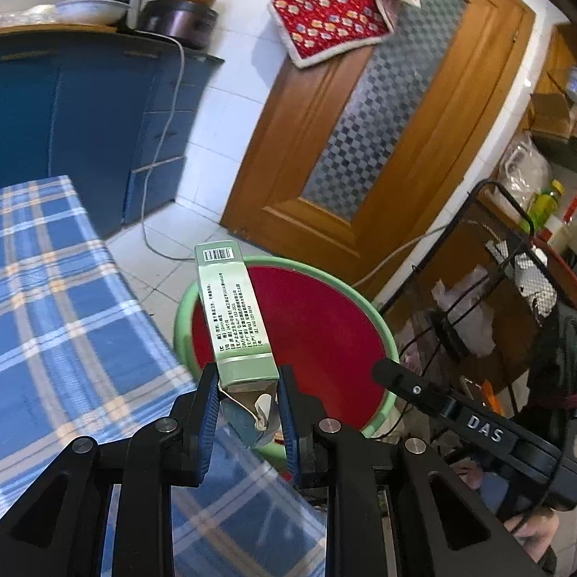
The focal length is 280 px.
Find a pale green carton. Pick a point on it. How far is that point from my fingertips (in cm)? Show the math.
Where the fingertips would meet: at (250, 371), depth ~ 13.1 cm
Pale green carton: at (234, 315), depth ~ 12.7 cm
Forward = object depth - fingertip depth = 12.7 - 13.1 = -0.4 cm
Right of the fingertips ~ -0.8 cm
Down from the fingertips ~ -2.7 cm
Distance = sqrt(forward**2 + right**2 + down**2) = sqrt((-0.4)**2 + (-0.8)**2 + (-2.7)**2) = 2.8 cm
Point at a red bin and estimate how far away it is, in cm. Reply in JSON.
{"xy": [331, 333], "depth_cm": 39.3}
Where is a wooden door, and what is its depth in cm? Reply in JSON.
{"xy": [372, 137], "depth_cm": 91.0}
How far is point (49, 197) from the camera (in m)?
0.261
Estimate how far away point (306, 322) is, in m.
0.413
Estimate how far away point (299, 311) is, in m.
0.406
